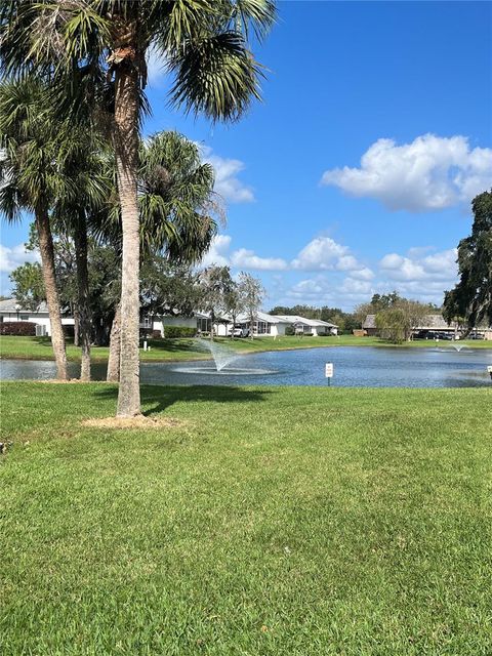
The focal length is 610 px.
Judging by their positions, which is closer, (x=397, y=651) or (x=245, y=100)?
(x=397, y=651)

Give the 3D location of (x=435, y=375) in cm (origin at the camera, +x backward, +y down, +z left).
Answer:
(-2773, 217, -859)

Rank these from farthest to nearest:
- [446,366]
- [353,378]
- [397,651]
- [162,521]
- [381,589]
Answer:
[446,366]
[353,378]
[162,521]
[381,589]
[397,651]

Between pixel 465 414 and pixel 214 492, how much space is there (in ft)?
17.8

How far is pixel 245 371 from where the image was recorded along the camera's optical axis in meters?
28.8

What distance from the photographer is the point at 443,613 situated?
3.22 meters

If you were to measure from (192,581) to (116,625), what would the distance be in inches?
23.4

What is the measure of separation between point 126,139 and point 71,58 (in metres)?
1.37

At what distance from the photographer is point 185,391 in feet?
45.8

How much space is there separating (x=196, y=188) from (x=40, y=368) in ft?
52.4

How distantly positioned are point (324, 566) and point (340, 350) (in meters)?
56.6

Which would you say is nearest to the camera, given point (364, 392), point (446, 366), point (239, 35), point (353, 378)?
point (239, 35)

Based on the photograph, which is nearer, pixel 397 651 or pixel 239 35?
pixel 397 651

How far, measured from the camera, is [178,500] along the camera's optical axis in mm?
5047

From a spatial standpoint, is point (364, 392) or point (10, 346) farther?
point (10, 346)

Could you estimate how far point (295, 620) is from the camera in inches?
124

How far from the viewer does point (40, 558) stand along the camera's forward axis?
3.90 meters

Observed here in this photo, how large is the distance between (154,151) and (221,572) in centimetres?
1413

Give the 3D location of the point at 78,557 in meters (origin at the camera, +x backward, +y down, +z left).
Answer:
(-3.92, 1.47, 1.08)

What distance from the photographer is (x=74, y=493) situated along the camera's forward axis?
205 inches

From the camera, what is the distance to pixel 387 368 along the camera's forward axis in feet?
107

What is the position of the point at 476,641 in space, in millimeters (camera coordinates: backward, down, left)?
(-2951, 1514, -1113)

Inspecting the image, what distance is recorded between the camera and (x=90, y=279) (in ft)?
134
